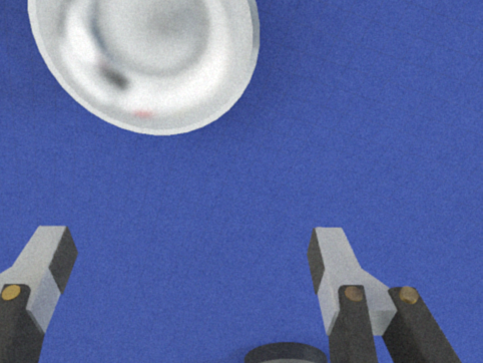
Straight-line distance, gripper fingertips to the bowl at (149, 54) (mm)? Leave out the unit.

102

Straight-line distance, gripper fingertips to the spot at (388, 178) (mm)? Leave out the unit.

155

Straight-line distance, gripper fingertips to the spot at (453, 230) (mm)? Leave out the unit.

216

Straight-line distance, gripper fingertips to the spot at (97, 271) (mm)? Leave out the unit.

210

